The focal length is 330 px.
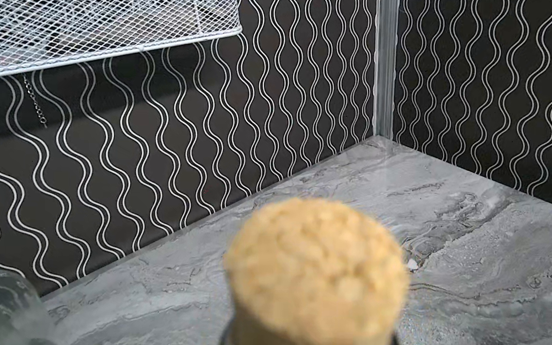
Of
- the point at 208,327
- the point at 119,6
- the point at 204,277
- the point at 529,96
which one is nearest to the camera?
the point at 119,6

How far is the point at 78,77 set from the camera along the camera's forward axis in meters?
0.49

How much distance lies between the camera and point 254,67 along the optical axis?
0.63m

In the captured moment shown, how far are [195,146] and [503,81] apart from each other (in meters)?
0.59

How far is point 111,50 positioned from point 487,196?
632mm

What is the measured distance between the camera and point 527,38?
1.730ft

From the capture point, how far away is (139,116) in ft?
1.80

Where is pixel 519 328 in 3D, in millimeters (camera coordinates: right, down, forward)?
(293, 175, 374)

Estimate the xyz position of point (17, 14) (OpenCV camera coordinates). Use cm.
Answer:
(-23.2, -13.5, 32.5)

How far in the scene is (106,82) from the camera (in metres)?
0.51

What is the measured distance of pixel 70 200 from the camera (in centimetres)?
53.4

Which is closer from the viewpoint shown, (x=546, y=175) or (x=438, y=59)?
(x=546, y=175)

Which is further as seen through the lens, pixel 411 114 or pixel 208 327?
pixel 411 114

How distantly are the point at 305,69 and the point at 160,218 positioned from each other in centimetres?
39.4

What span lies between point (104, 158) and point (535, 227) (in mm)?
693

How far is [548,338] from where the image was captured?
1.177 ft

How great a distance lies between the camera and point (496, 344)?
1.193 feet
